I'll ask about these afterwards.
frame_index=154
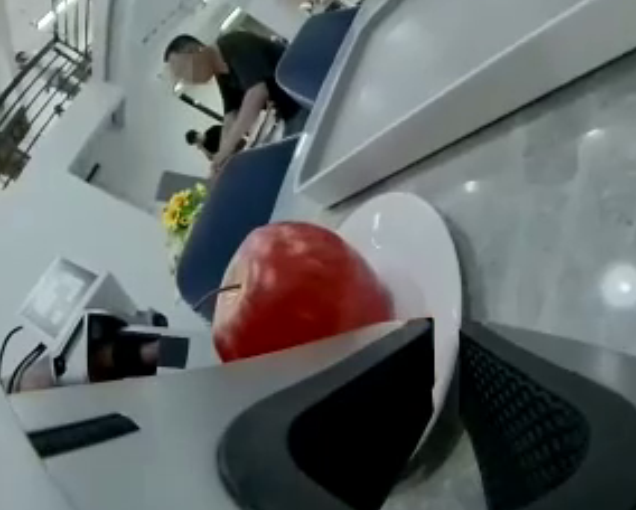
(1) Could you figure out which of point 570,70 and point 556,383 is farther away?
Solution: Point 570,70.
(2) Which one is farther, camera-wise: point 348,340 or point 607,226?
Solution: Point 348,340.
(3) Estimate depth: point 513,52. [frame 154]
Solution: Around 9.0 cm.
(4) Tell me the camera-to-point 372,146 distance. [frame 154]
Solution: Around 17.4 cm.
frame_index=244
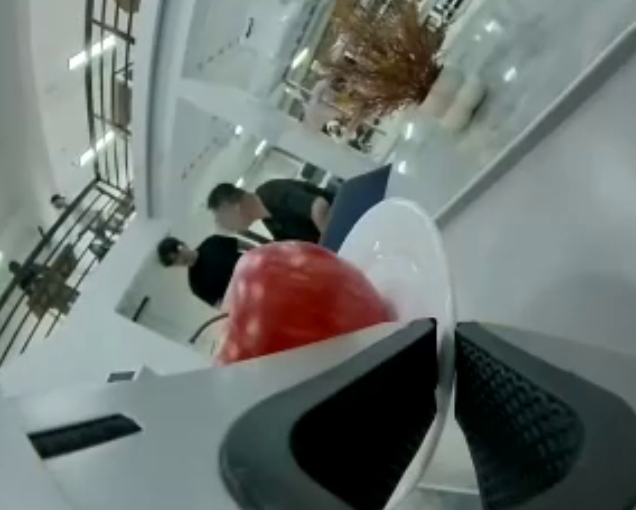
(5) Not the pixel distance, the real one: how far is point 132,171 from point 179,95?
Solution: Around 105.0 cm.
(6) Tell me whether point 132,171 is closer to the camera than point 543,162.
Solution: No.
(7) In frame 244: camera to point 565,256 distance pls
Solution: Around 15.5 cm.
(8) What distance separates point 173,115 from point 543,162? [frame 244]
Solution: Around 316.5 cm.
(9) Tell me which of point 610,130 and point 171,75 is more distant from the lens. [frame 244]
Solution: Point 171,75.
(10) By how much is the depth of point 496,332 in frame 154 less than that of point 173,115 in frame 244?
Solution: 272.7 cm.
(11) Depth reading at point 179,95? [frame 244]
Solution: Around 268.1 cm.
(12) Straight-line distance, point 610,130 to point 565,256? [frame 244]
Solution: Around 8.1 cm.
